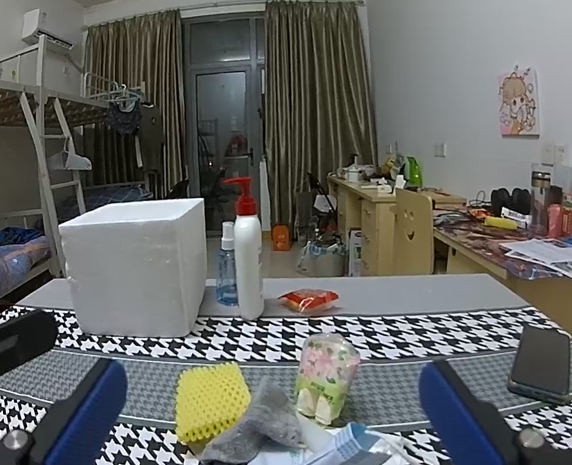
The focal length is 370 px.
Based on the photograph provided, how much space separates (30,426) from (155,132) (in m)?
3.706

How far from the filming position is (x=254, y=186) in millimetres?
4077

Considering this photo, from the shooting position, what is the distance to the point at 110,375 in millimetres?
92

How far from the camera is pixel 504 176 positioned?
150.0 centimetres

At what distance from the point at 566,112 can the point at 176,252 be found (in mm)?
1408

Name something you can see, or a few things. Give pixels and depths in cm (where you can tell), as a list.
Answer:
- yellow foam net (211, 401)
- grey cloth (260, 433): 23.3 cm
- floral plastic bag (326, 375): 29.0 cm
- blue spray bottle (227, 273)
- white pump bottle (249, 252): 48.1 cm
- white foam box (137, 267): 42.2 cm

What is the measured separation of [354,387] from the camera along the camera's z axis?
0.343m

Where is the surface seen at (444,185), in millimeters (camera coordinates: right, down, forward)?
(1028, -319, 2194)

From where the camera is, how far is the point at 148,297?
0.431 meters

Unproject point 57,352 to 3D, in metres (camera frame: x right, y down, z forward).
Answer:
(-0.300, 0.154, 0.389)

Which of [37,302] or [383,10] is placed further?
[383,10]

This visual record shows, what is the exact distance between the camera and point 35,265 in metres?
1.662

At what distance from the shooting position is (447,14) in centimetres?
181.7

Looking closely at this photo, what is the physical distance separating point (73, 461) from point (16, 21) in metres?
3.877

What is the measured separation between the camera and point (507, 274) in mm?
694

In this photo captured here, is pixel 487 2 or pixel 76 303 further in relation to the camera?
pixel 487 2

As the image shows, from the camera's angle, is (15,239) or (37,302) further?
(15,239)

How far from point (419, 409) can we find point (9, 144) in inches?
136.70
